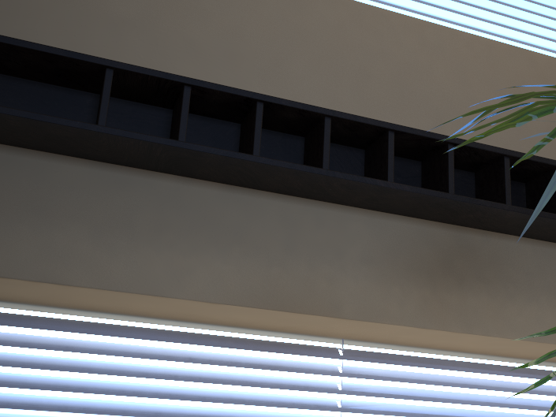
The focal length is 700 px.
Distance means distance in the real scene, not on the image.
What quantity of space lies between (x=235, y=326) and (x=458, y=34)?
53.3 inches

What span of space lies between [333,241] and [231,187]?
36cm

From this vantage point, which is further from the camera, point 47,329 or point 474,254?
point 474,254

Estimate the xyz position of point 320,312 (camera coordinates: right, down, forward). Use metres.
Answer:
(0.13, 0.32, 2.10)

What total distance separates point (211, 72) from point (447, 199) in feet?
2.73

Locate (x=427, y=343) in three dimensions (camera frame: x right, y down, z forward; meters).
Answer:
(0.54, 0.48, 2.48)

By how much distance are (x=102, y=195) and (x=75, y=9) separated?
59 centimetres

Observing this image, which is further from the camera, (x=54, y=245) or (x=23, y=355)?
(x=23, y=355)

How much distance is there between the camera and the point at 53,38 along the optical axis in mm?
2084

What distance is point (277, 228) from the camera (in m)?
2.14

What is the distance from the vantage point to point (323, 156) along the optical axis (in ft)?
6.68

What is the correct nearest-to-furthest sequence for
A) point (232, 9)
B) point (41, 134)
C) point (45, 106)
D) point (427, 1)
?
point (41, 134) < point (45, 106) < point (232, 9) < point (427, 1)

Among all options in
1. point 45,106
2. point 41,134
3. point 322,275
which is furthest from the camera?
point 322,275

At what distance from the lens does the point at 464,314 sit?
2.27m

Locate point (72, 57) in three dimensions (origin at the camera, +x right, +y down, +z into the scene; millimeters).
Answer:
(-536, -393, 1864)

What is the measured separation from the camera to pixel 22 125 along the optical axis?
5.97 ft

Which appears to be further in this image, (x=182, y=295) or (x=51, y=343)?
(x=51, y=343)

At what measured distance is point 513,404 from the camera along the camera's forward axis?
2.62 metres

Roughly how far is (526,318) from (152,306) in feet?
4.09

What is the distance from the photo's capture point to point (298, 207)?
85.9 inches

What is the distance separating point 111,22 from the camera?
2.16 m

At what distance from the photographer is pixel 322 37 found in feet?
7.88

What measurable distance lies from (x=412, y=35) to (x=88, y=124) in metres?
1.27
